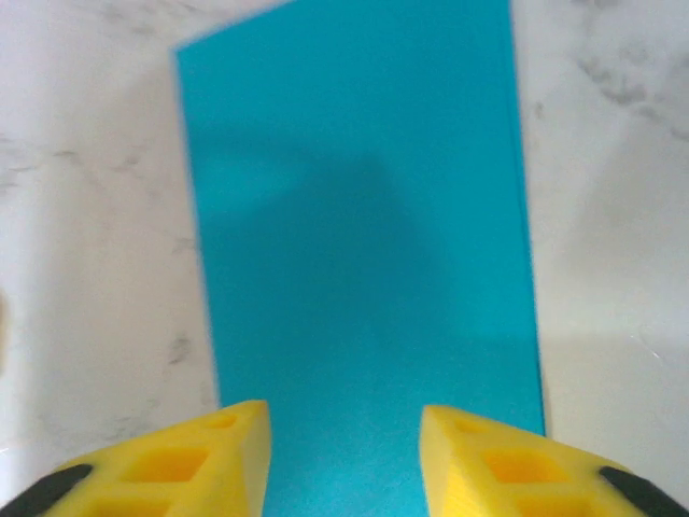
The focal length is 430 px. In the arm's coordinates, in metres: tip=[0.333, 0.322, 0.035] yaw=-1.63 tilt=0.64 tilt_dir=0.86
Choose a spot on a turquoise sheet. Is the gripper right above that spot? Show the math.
Turquoise sheet: pixel (355, 148)
Going straight down, the gripper lands at: (387, 395)
Offset right in the picture: about -0.009 m
Offset up in the picture: about 0.064 m
Picture right, in the arm's axes = (cos(yaw), sin(yaw)) = (cos(-1.63), sin(-1.63)) = (-0.059, -0.998)
Picture up, in the arm's axes = (-sin(yaw), cos(yaw)) = (0.998, -0.059)
Move = offset right * picture right + offset up * picture up = -0.009 * (-0.059, -0.998) + 0.064 * (0.998, -0.059) = (0.064, 0.005) m
Goal = tip + move = (0.333, 0.322) + (0.064, 0.005) = (0.397, 0.327) m
Distance to move = sqrt(0.064^2 + 0.005^2) = 0.064 m
Lined up (within 0.02 m)? 0.064 >= 0.02, so no
